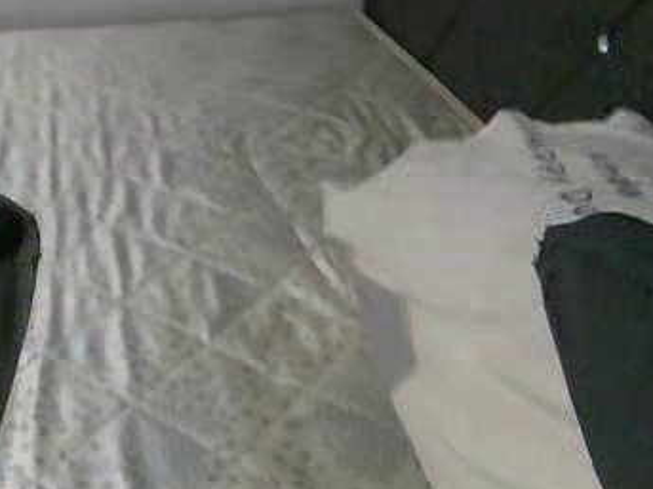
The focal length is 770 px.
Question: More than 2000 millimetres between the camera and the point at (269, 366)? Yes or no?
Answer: No

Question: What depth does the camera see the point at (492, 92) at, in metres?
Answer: ~1.059 metres

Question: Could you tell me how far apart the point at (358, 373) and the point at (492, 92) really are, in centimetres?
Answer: ~53.0 centimetres

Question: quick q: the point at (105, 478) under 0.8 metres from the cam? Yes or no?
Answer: Yes

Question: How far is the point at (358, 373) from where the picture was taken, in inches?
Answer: ~26.6 inches

